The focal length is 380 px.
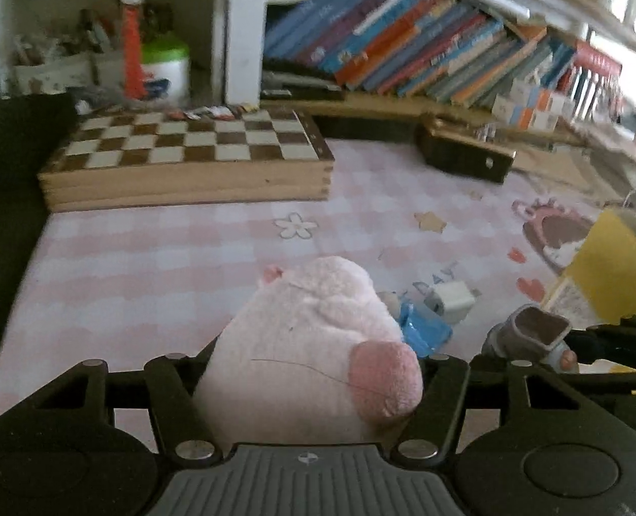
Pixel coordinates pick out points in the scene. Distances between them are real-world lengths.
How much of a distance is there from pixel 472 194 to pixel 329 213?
20.2 cm

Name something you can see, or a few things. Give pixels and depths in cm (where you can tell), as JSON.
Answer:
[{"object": "pink checked mat", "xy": [168, 258], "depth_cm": 28.8}, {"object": "dark brown case", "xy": [465, 154], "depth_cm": 44.9}, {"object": "wooden chessboard box", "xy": [188, 156], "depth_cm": 32.0}, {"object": "pink plush toy", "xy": [310, 344]}]

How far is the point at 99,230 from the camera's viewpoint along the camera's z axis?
0.979ft

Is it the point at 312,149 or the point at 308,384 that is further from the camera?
the point at 312,149

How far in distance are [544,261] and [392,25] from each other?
38.9 cm

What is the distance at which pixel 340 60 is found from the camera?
1.640ft

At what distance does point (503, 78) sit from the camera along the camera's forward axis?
57.2cm

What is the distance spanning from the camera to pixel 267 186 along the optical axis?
34.9 centimetres

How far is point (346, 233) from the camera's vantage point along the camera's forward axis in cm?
34.5

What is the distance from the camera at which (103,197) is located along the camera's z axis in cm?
30.9

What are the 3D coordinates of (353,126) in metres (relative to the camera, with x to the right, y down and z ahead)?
(0.051, -0.185, 0.513)

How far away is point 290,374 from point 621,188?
753mm

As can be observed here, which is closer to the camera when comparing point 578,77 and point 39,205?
point 39,205

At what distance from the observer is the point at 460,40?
51.1 centimetres

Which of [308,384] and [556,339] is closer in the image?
[308,384]

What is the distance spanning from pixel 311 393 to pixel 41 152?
382 mm

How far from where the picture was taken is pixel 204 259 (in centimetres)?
29.3

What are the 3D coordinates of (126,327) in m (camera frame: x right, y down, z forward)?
(-0.131, 0.048, 0.235)
